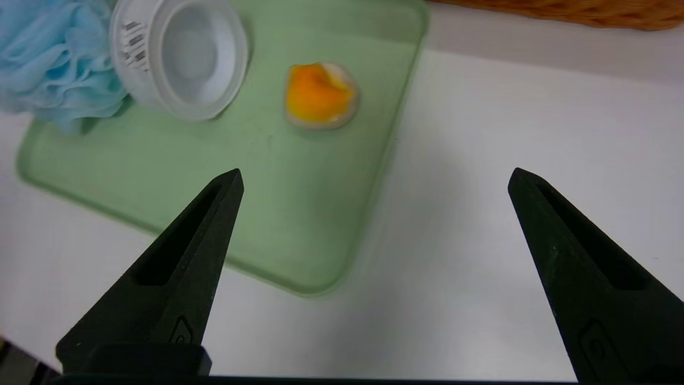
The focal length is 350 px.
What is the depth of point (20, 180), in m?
0.371
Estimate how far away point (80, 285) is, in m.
0.322
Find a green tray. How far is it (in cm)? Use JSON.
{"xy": [134, 169], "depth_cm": 33.6}
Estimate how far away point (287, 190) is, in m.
0.292
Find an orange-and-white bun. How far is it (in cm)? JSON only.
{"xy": [321, 95], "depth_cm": 26.1}
